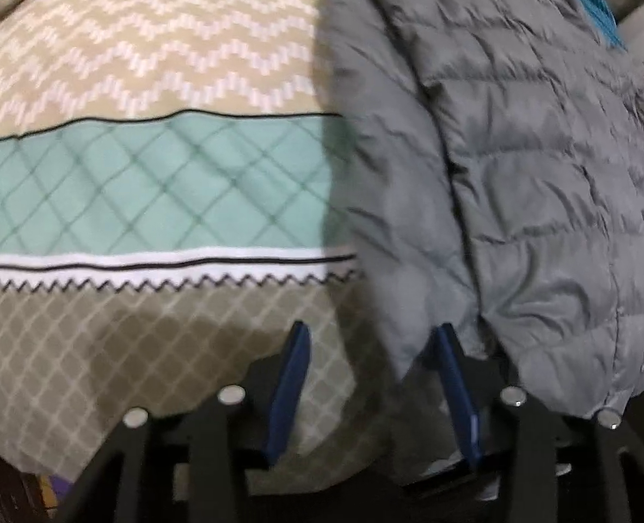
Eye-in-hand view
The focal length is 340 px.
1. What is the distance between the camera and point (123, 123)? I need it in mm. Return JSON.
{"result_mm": 141}
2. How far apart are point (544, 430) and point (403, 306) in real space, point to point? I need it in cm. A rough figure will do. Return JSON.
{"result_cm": 7}
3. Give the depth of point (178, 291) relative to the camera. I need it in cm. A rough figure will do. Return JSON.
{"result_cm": 13}
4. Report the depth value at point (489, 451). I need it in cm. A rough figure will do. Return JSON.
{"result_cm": 6}
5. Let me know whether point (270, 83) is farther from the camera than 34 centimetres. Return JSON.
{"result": false}
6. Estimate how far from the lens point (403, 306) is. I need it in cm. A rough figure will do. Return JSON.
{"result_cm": 12}
